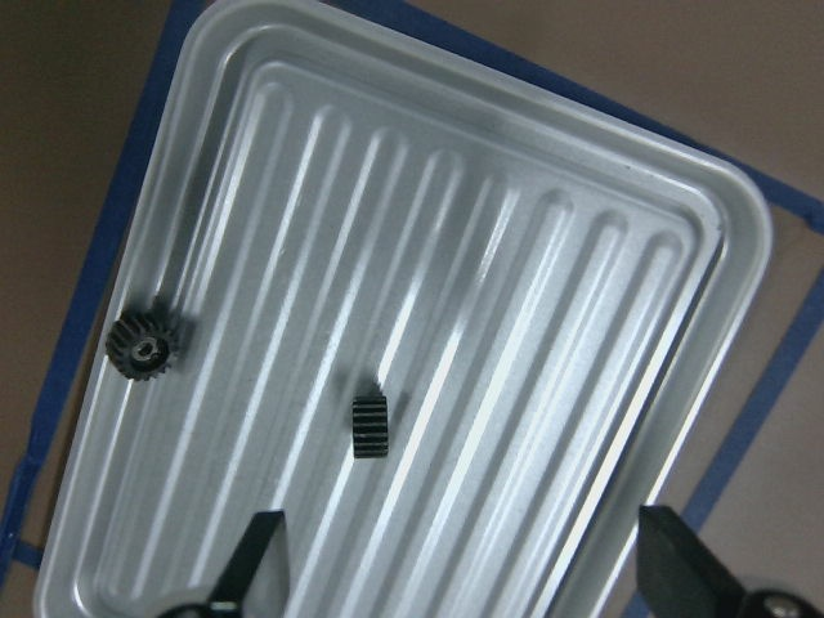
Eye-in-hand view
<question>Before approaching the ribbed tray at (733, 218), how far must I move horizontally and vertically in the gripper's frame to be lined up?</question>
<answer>Right 96 mm, up 83 mm</answer>
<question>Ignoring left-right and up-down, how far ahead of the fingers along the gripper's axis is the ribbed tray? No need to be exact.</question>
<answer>53 mm</answer>
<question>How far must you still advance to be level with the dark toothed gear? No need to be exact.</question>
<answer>49 mm</answer>
